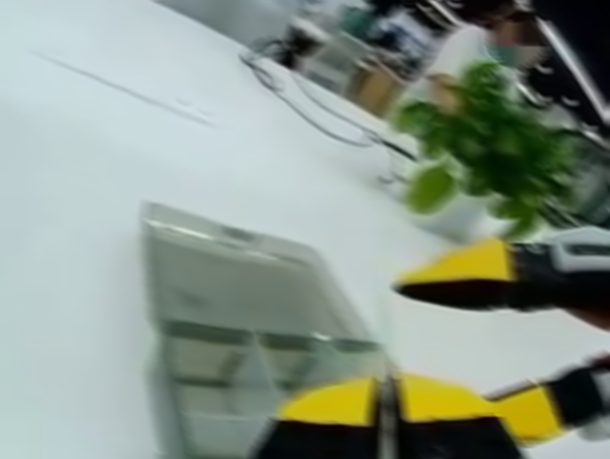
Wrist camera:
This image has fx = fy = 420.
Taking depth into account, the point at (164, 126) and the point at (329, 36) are 262.6 cm apart.
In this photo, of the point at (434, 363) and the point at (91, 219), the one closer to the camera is the point at (91, 219).
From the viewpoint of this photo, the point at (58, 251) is 24.7 cm away.
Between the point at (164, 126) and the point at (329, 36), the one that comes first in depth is the point at (164, 126).
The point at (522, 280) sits 15.2 cm from the camera.
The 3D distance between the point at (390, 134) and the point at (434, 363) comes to 93.5 cm.
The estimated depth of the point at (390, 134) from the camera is 121.2 cm.
